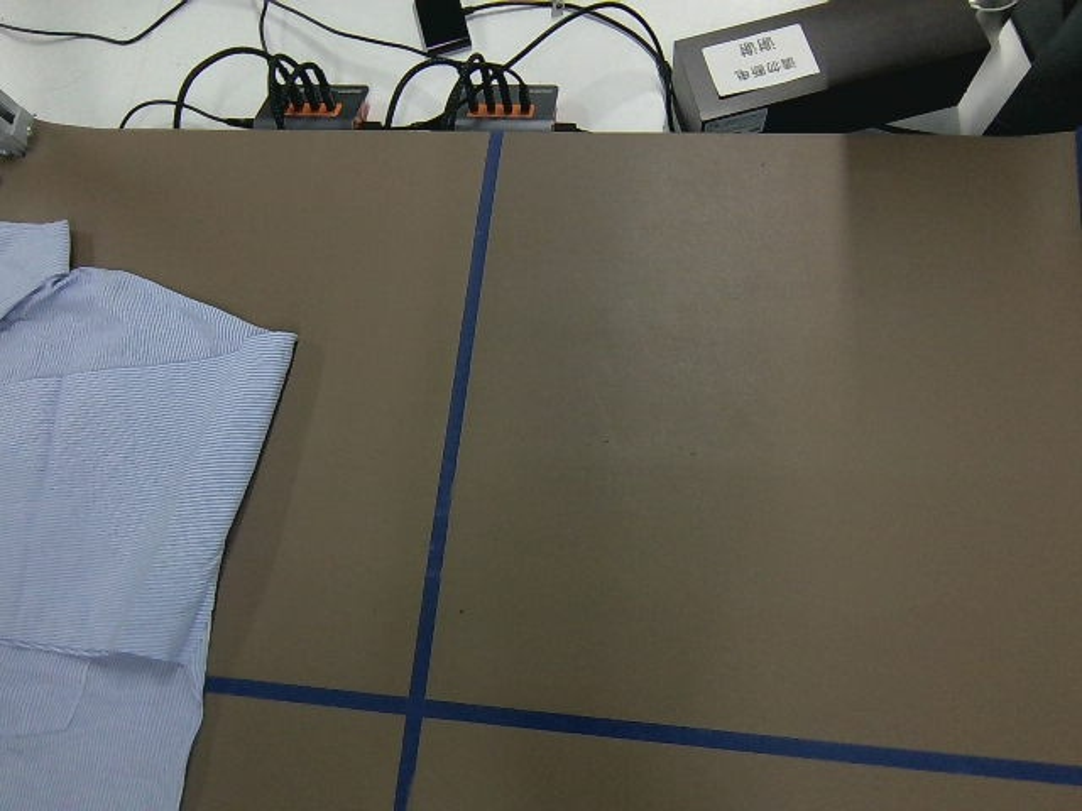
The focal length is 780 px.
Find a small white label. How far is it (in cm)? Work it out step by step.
Location: (771, 58)
Edge pixels: (712, 74), (810, 47)
Apparent size = √((810 − 712)² + (74 − 47)²) = 102 px
True size ≈ 7.9 cm
Depth = focal length × true size ÷ apparent size = 780 × 7.9 ÷ 102 = 60.4 cm
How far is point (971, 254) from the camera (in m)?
0.510
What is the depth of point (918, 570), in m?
0.456
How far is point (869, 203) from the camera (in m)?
0.528
